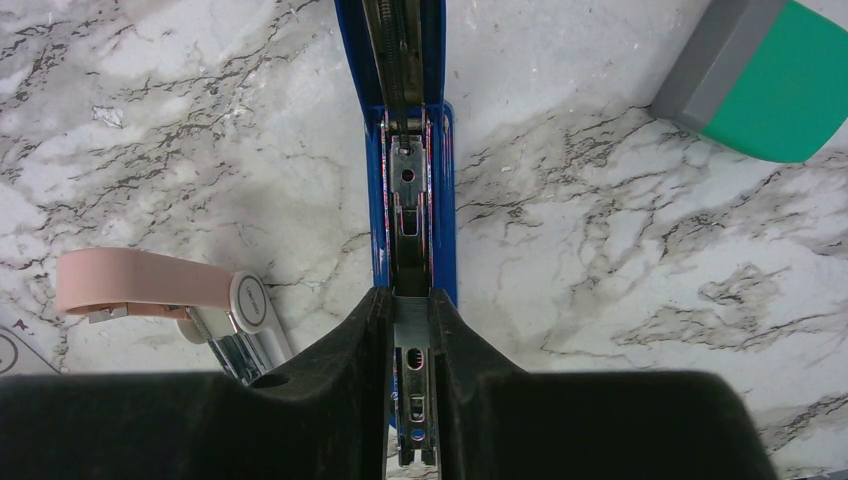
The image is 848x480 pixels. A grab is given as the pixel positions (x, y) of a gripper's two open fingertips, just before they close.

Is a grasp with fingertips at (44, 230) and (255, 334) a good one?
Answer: Yes

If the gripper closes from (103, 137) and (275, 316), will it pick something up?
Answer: No

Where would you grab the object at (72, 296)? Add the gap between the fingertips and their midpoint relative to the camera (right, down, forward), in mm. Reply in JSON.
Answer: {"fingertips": [[141, 174], [190, 353]], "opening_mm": 66, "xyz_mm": [-86, 10, 144]}

